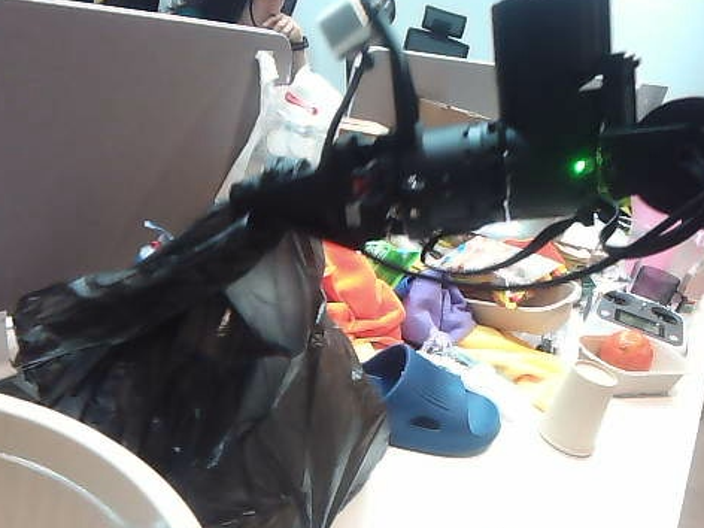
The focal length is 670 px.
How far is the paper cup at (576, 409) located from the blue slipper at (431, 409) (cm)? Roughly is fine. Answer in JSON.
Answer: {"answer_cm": 19}
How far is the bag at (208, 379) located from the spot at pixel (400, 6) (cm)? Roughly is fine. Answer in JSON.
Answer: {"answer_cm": 476}
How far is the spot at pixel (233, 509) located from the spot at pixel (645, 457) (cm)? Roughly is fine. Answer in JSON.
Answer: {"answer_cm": 61}
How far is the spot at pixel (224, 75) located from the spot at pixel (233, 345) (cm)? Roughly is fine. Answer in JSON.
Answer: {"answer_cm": 52}
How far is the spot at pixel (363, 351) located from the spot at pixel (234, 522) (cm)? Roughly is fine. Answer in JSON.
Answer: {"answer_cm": 45}
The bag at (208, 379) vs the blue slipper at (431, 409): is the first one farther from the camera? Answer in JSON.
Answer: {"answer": false}
